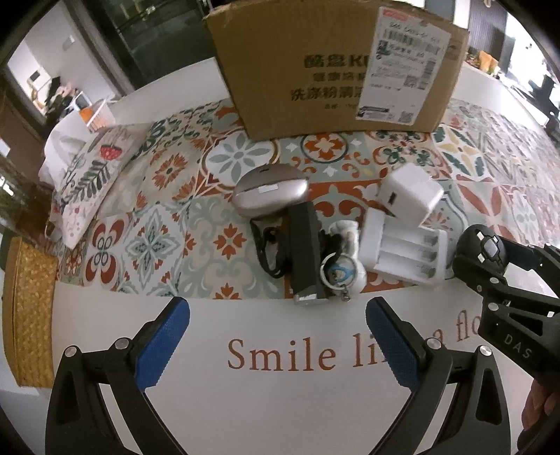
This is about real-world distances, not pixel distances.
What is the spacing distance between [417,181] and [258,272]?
146mm

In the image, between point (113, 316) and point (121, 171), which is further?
point (121, 171)

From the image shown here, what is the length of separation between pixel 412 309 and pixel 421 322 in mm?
14

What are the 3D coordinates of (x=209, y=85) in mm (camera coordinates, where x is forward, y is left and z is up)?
(320, 130, 289)

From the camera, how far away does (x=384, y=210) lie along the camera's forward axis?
170 mm

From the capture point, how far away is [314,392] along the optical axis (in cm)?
12.7

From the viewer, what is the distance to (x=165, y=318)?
87 mm

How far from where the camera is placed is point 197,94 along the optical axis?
0.313 metres

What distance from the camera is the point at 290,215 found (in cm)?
15.4

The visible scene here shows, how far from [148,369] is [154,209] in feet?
0.637

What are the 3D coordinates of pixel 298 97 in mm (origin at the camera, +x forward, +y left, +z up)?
(167, -19, 129)

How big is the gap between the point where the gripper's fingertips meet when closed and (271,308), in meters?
0.032

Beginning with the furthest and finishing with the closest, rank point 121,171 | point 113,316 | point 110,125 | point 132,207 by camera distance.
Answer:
1. point 110,125
2. point 121,171
3. point 132,207
4. point 113,316

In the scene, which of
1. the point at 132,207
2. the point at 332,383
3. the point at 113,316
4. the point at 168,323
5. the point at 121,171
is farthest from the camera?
the point at 121,171

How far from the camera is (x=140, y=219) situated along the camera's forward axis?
21.3 cm

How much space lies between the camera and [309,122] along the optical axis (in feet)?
0.647

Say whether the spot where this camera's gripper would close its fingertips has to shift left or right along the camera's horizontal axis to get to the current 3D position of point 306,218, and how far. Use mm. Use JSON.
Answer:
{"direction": "right", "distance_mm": 20}

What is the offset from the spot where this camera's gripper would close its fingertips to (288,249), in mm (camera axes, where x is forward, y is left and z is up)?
(15, -8, 27)

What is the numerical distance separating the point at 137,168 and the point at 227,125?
147 millimetres

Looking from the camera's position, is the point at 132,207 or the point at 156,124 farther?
the point at 156,124

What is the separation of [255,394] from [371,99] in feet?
0.914

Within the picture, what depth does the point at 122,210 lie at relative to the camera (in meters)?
0.228

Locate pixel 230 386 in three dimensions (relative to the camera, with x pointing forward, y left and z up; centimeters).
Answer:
(13.7, 3.7, -11.6)

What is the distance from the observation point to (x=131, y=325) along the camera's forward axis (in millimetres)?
168

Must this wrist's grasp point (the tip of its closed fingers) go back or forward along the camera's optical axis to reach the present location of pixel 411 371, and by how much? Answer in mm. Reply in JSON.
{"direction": "back", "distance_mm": 72}

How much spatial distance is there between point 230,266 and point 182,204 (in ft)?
0.302
